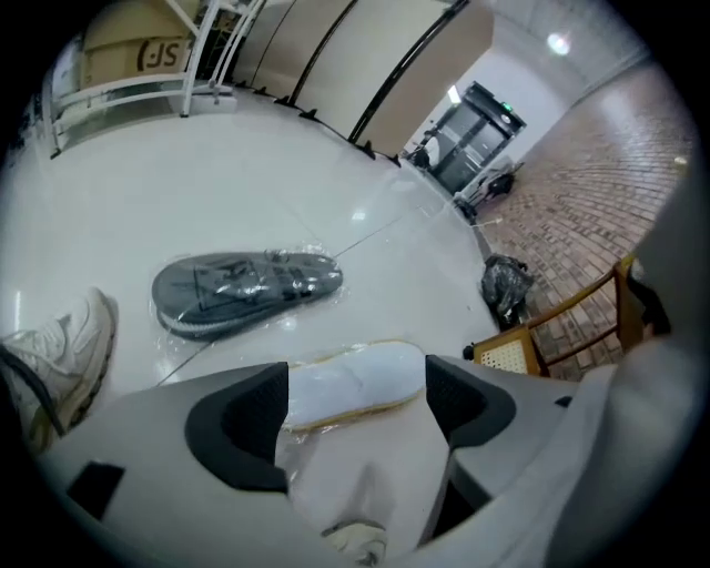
Query: How much farther into the scene does the point at (458, 240) lie than the point at (243, 244)? I need it in cm. Just the number.
Result: 95.1
Query: Find a black bag. Give the pixel, then the depth in cm.
Result: (505, 286), 68.2 cm
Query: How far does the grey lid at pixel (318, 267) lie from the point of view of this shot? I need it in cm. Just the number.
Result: Not visible
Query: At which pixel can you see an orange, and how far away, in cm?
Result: Orange not visible
